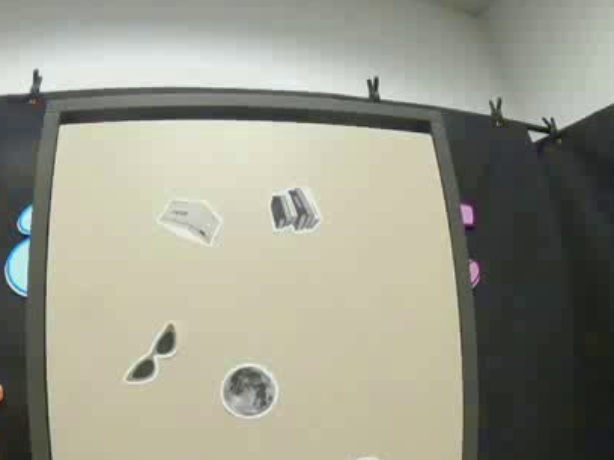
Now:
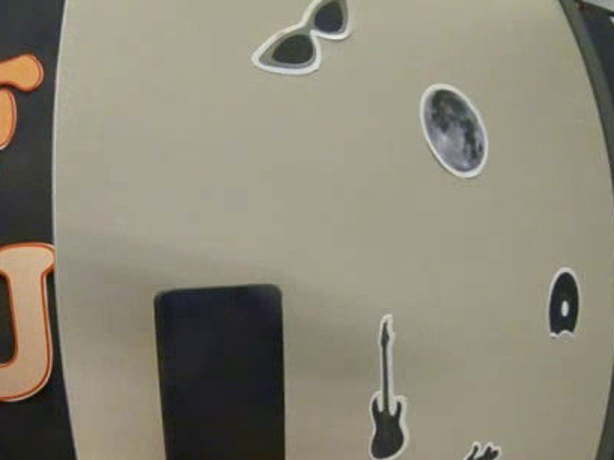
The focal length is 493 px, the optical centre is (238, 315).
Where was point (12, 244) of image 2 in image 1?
out of view
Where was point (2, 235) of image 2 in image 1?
out of view
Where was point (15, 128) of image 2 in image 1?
out of view
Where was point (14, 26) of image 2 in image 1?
out of view
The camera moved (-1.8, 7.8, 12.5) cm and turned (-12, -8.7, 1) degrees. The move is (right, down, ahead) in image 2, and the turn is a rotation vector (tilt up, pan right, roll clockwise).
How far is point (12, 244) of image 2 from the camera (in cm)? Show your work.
Same point in image 1: out of view, so can't triangulate
Depth by eye: about 69.4 cm
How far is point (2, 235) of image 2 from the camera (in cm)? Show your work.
Same point in image 1: out of view, so can't triangulate
Depth by eye: about 69.3 cm
